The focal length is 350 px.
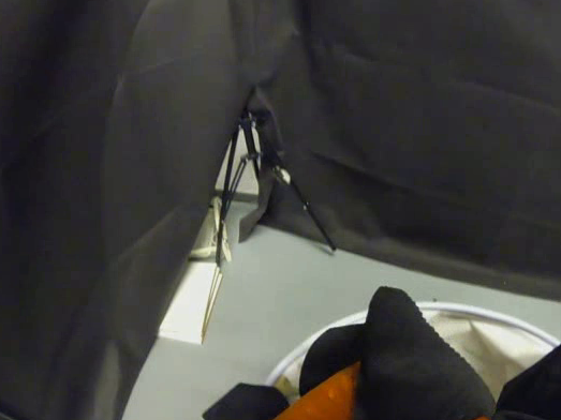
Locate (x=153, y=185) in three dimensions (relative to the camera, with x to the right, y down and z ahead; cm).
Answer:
(-30.5, -6.4, 78.0)

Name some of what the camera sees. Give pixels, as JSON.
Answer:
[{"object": "white hamper", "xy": [491, 329]}]

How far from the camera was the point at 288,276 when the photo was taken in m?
1.00

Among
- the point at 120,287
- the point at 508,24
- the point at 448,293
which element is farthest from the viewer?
the point at 448,293

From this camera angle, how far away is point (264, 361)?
81.2 centimetres

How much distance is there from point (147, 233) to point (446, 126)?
785 millimetres

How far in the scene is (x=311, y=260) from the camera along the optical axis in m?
1.04

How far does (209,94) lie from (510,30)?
685 mm

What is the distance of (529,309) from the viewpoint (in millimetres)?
832

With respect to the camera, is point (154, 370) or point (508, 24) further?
point (154, 370)

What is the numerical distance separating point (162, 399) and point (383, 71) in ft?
3.55

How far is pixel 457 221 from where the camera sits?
86.1cm

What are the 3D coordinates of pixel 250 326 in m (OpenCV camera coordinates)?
(-0.096, 0.355, 0.893)

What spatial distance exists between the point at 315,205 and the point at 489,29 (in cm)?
71.6

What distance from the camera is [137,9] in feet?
1.72

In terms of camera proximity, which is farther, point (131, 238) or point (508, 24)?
point (131, 238)

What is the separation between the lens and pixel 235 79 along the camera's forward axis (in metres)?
0.78

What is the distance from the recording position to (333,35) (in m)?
0.71
